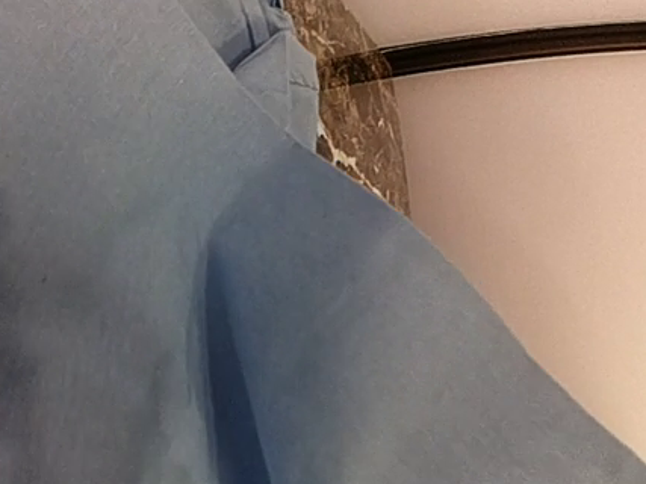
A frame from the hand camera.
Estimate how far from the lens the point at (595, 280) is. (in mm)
604 millimeters
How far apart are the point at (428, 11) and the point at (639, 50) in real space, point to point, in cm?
29.4 centimeters
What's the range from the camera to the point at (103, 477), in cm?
10.6 centimeters
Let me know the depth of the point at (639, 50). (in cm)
56.8 centimeters
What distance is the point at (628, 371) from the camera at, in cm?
58.7 centimeters
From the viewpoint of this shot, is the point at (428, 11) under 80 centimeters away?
Yes
